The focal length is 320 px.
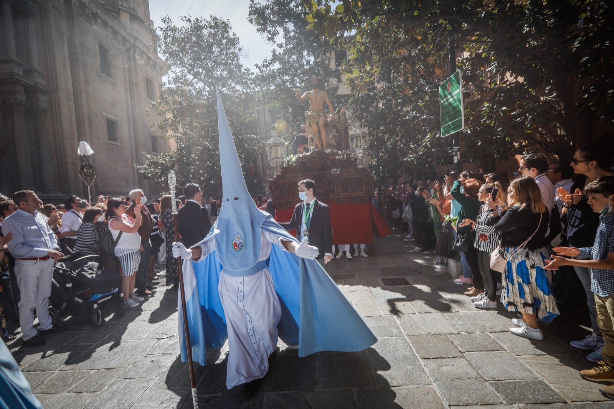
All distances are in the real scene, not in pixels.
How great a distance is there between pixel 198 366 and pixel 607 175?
4.34 metres

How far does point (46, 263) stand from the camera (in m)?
4.46

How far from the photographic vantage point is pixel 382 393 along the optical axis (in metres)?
2.75

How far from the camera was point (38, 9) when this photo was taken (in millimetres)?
14664

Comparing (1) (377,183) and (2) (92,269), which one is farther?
(1) (377,183)

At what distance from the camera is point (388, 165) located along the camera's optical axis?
53.5 ft

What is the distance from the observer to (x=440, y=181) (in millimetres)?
7750

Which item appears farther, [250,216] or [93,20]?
[93,20]

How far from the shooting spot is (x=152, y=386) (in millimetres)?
3082

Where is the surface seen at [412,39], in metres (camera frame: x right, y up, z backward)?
(2.19, 3.43, -6.65)

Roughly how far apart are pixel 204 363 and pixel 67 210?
6.27 m

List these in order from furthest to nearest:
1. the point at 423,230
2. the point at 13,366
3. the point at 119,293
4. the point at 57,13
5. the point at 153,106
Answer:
the point at 153,106 → the point at 57,13 → the point at 423,230 → the point at 119,293 → the point at 13,366

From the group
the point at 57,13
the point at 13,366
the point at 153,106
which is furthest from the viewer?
the point at 153,106

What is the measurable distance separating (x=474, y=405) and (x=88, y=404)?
130 inches

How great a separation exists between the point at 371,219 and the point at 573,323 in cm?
559

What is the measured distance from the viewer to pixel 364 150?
1658cm

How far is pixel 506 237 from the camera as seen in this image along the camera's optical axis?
3.61 m

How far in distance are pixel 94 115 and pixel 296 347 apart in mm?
19274

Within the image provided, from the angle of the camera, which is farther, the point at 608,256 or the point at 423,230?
the point at 423,230

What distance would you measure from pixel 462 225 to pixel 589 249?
1.53 meters

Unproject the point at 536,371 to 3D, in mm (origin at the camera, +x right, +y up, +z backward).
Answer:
(2080, -1517, -2895)

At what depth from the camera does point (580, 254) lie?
2855 mm

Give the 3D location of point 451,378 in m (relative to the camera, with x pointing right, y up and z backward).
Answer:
(1.30, -1.57, -2.88)
